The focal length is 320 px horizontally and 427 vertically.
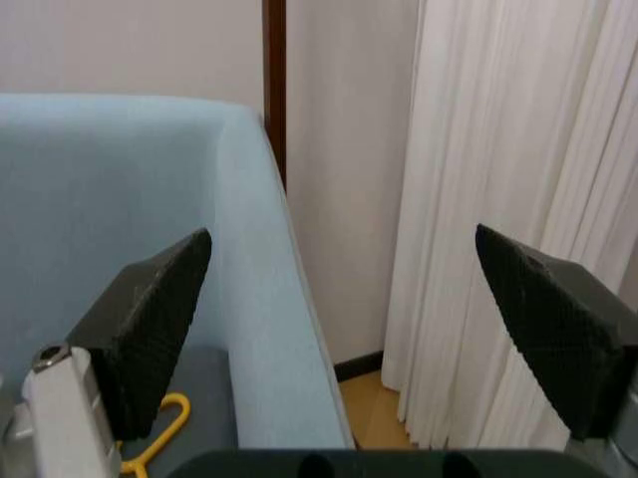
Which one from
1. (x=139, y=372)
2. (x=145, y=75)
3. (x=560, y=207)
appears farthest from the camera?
(x=145, y=75)

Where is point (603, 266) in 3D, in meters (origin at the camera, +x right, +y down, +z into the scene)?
(0.473, 0.032, 0.520)

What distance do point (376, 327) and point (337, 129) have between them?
531 mm

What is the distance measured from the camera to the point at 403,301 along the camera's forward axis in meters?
0.959

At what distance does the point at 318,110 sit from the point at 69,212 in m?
0.571

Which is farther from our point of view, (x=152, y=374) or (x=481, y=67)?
(x=481, y=67)

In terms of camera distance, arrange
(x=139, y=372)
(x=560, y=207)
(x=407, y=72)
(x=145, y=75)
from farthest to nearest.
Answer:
(x=407, y=72), (x=145, y=75), (x=560, y=207), (x=139, y=372)

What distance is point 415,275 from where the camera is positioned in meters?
0.905

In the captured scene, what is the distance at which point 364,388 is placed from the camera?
108.2cm

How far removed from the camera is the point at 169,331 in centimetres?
9.3

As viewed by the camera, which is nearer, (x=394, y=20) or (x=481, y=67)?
(x=481, y=67)

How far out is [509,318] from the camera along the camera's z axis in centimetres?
10.5

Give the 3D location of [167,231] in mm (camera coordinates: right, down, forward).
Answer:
(-285, -13, 626)

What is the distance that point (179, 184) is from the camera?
615 millimetres

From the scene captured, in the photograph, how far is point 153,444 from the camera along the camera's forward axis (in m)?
0.446

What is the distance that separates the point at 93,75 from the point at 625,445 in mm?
842

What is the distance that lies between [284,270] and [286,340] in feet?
0.270

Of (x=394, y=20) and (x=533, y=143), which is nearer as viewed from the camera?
(x=533, y=143)

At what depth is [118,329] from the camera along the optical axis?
0.243 ft

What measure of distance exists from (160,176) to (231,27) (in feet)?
1.036

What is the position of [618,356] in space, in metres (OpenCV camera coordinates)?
(0.066, 0.019, 0.069)

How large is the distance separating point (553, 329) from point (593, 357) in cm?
1.2

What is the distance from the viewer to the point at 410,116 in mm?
904
